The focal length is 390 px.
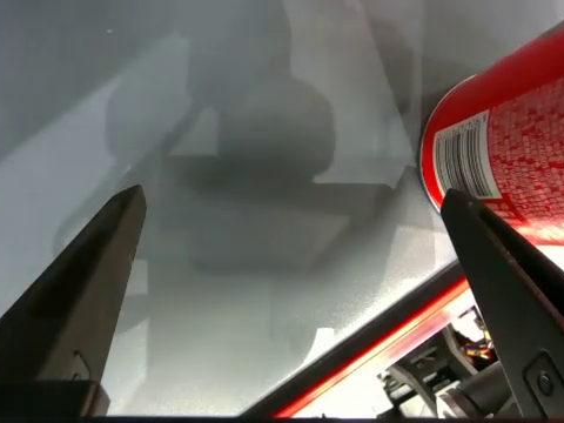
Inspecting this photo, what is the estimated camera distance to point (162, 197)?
0.157 metres

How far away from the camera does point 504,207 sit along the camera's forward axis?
0.382 ft

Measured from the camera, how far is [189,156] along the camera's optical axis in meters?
0.158

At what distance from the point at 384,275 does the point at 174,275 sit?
0.282 feet

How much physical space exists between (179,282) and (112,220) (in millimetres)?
57

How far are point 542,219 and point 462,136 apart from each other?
36mm

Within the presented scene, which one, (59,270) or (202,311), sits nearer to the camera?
(59,270)

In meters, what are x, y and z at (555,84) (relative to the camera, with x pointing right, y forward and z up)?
(0.064, 0.093, 0.030)

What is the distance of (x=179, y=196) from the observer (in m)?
0.157

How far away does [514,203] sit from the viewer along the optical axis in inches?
4.41

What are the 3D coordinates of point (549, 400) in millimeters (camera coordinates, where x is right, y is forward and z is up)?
(55, 81, -39)

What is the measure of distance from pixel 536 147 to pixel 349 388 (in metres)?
0.114

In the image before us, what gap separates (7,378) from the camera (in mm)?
64

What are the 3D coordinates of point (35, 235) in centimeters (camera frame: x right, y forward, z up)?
(-10.2, 15.6, -1.0)

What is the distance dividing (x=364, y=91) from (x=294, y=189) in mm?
49

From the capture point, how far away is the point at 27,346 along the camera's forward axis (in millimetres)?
70

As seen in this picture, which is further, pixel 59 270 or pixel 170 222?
pixel 170 222

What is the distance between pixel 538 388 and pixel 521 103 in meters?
0.069

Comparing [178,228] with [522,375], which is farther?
[178,228]

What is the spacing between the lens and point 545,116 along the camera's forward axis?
0.095 meters

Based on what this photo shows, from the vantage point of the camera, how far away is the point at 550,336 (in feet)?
0.263
